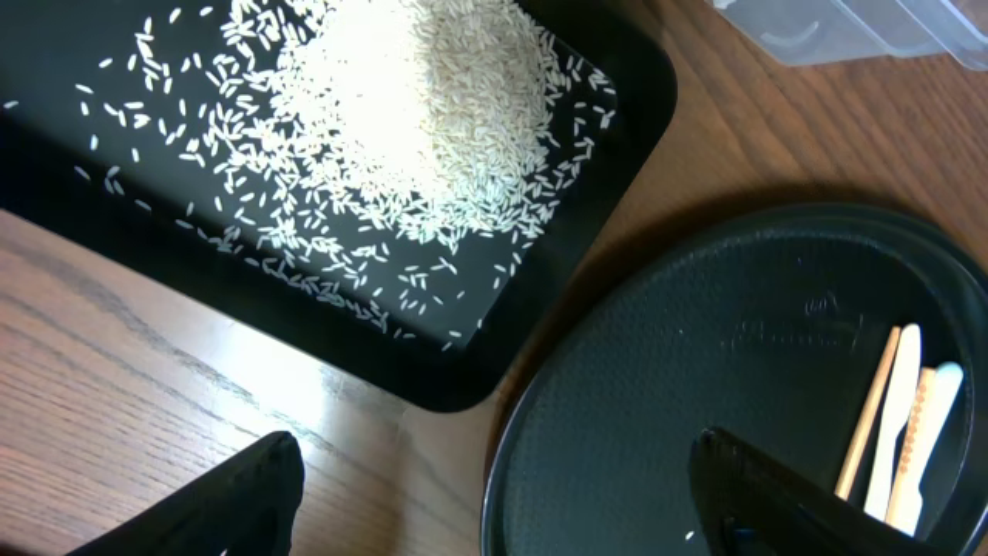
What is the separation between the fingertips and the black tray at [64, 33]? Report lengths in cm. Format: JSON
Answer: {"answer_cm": 24.4}
